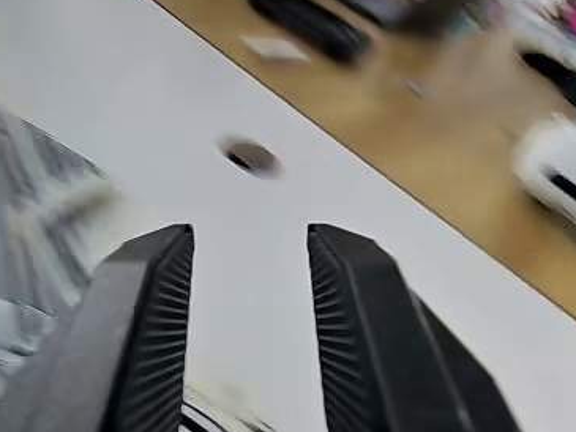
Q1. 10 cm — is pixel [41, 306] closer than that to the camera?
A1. No

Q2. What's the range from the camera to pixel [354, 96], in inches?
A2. 24.1

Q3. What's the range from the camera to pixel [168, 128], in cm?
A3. 37.9

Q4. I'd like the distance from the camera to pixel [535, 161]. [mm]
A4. 543

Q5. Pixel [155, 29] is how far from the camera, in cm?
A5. 52.5

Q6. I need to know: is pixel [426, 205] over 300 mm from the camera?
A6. Yes

